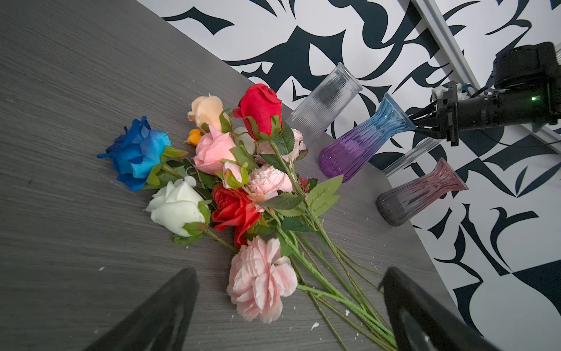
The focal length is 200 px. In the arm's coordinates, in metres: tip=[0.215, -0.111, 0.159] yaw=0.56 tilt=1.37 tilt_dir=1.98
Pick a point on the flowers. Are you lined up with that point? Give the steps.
Flowers: at (242, 182)
Going straight down, the gripper lands at: (179, 342)
Error right in the picture ≈ -0.002 m
Error up in the picture ≈ 0.123 m
Picture right, in the arm's axes = (cos(yaw), sin(yaw)) = (cos(0.56), sin(0.56)) = (0.847, 0.531)
Picture up, in the arm's axes = (-sin(yaw), cos(yaw)) = (-0.531, 0.847)
Move = error right × picture right + error up × picture up = -0.002 × (0.847, 0.531) + 0.123 × (-0.531, 0.847) = (-0.067, 0.103) m
New position = tip + move = (0.215, -0.111) + (-0.067, 0.103) = (0.148, -0.008) m
Length of the move = √((-0.067)² + 0.103²) = 0.123 m
Lined up (within 0.02 m)? 0.123 ≥ 0.02, so no
